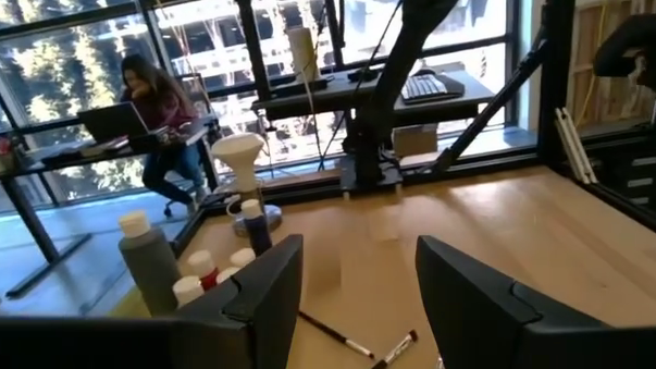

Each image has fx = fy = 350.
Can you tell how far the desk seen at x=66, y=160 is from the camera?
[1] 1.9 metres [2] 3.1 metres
1
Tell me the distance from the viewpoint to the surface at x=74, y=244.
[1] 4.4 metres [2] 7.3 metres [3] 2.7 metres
3
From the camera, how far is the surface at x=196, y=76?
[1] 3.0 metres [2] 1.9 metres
1
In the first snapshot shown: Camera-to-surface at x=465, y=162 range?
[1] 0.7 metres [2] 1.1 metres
1
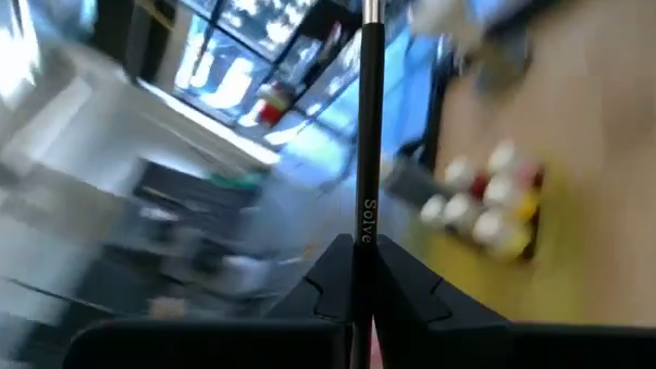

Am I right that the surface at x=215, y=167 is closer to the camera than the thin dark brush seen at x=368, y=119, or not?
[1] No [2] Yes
1
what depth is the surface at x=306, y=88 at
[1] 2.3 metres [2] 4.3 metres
1
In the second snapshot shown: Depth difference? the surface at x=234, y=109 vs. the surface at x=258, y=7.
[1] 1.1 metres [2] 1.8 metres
1
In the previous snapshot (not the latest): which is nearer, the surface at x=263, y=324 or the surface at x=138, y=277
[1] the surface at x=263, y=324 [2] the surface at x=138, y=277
1
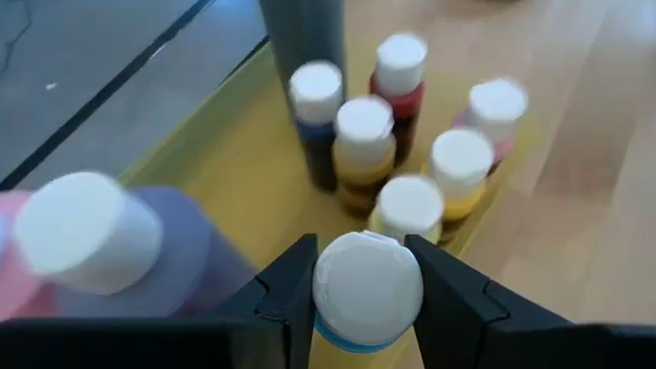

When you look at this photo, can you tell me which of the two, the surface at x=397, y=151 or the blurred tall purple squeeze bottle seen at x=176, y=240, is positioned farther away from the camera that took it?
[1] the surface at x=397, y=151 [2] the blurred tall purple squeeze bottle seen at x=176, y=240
1
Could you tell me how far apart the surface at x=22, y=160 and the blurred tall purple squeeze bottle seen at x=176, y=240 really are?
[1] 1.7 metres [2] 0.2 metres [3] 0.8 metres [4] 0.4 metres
1
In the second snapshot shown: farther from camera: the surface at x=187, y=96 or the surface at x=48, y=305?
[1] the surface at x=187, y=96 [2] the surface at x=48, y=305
1
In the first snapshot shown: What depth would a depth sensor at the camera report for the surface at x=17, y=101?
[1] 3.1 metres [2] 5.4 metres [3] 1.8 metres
1
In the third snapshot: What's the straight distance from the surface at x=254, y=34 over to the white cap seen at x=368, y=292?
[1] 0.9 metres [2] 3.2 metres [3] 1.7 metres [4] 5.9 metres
3
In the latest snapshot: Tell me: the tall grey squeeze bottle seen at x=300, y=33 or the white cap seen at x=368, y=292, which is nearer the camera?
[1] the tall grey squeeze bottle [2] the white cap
2
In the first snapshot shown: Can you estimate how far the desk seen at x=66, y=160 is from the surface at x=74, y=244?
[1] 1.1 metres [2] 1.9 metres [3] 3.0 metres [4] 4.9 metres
1
